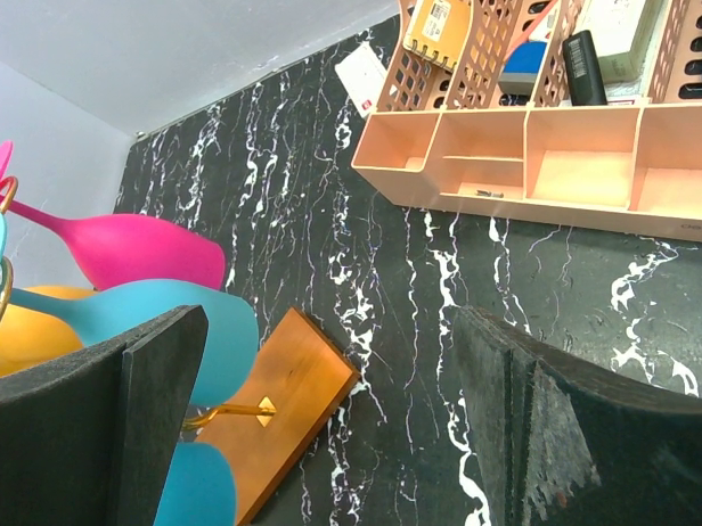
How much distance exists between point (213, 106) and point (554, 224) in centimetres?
65.1

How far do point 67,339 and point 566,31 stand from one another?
516 mm

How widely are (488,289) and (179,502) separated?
30.5cm

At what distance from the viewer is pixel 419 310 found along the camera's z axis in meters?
0.454

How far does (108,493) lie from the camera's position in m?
0.090

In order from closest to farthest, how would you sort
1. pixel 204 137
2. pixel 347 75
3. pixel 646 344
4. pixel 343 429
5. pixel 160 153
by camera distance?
pixel 646 344 < pixel 343 429 < pixel 347 75 < pixel 204 137 < pixel 160 153

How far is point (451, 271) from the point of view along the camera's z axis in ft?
1.475

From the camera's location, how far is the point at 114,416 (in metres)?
0.092

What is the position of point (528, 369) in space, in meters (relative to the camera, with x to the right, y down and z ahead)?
(0.037, 0.022, 0.092)

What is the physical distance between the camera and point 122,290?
27.1cm

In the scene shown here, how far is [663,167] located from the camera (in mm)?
367

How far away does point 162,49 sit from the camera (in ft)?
2.470

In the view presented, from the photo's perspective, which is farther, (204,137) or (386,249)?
(204,137)

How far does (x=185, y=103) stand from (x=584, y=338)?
80.4 centimetres

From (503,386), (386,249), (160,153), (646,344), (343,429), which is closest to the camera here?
(503,386)

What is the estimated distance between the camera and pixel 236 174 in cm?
70.6

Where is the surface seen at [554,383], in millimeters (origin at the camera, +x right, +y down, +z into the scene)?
(37, 22, 81)

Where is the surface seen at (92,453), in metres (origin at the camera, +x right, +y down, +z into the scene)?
(-0.049, 0.036, 0.084)

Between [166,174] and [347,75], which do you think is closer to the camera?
[347,75]

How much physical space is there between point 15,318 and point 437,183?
0.378 meters

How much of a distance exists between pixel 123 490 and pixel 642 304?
0.377 m

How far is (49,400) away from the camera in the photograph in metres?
0.072
